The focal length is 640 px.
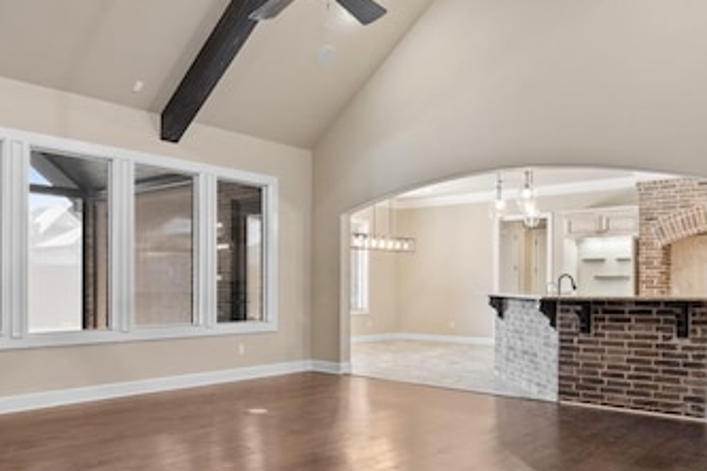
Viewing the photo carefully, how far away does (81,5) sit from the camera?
19.1ft

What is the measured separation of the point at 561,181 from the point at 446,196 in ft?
8.39

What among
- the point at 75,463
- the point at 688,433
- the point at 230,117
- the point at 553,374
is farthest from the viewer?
the point at 230,117

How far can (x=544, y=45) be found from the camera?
6.67 metres

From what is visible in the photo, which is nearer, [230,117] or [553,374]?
[553,374]

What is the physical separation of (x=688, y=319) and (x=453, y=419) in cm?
226

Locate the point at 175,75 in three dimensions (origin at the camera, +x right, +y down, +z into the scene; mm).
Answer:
(-1871, -1648, 6908)

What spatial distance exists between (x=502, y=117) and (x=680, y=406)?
3375 mm

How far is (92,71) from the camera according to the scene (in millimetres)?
6414

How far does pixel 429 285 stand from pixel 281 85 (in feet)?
21.8

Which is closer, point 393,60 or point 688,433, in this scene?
point 688,433

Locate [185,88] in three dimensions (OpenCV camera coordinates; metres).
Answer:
(-1.79, -1.54, 7.01)

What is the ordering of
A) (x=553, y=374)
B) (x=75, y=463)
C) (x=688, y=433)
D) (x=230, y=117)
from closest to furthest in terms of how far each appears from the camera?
(x=75, y=463)
(x=688, y=433)
(x=553, y=374)
(x=230, y=117)

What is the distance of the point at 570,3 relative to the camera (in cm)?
656

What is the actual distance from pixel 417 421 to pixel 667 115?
353cm

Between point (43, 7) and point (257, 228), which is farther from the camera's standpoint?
point (257, 228)

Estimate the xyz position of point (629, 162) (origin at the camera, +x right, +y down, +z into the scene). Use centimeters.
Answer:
(256, -65, 602)

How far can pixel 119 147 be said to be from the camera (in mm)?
6933

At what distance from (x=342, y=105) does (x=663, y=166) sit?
13.7ft

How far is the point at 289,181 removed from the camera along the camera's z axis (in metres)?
8.73

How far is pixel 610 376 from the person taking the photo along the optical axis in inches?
237

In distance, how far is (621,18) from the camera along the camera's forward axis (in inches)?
245

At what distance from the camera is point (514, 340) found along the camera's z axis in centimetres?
746
